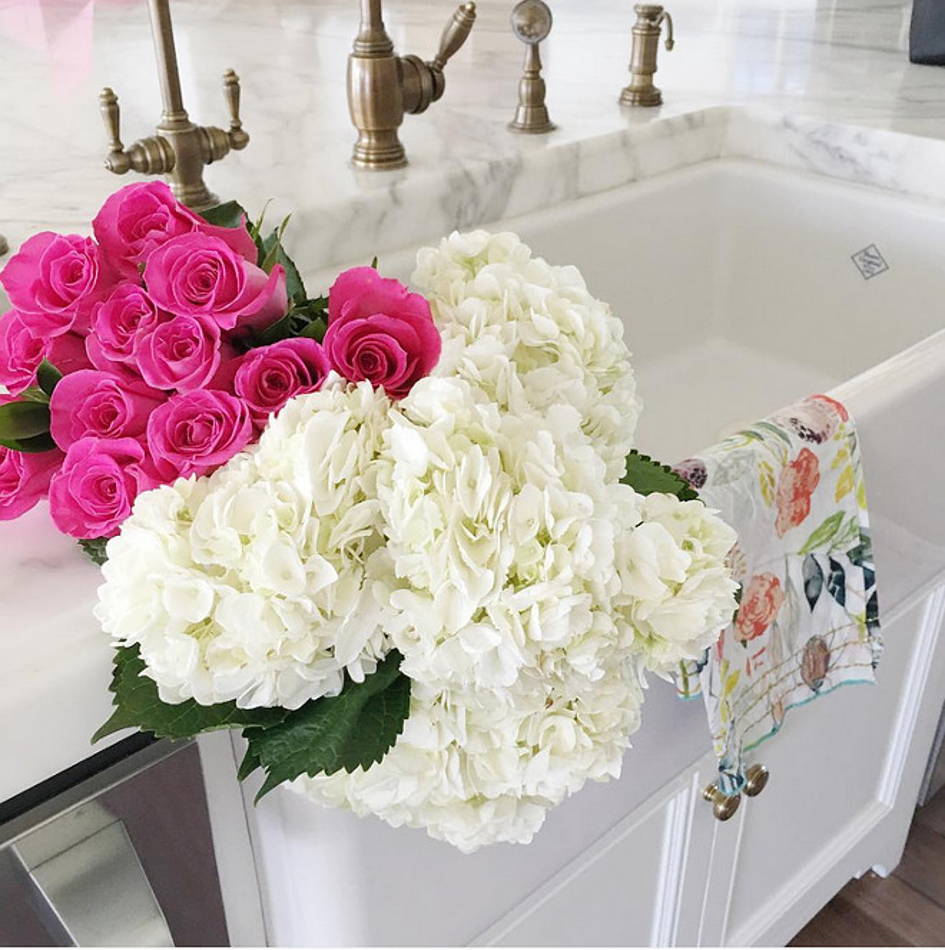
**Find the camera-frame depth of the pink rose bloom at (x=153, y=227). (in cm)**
95.6 cm.

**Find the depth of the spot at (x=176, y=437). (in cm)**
89.5 cm.

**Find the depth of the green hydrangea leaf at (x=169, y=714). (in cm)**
88.8 cm.

